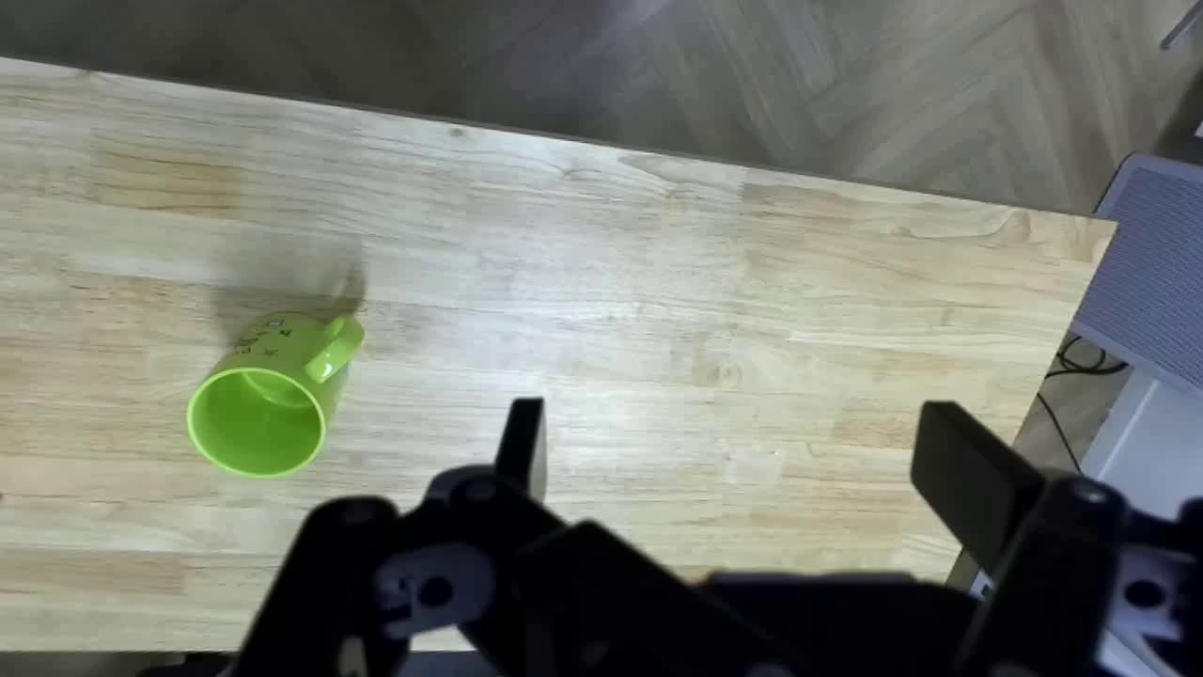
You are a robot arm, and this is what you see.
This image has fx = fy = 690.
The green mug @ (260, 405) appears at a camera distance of 52.7 cm.
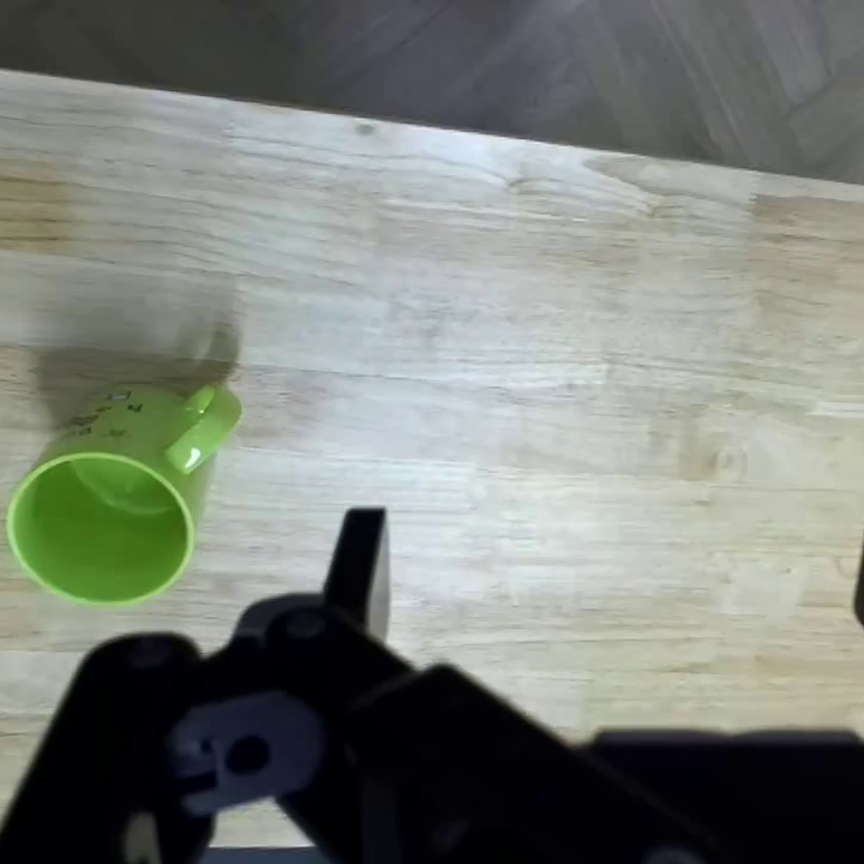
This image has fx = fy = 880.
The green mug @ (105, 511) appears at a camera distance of 49.6 cm.
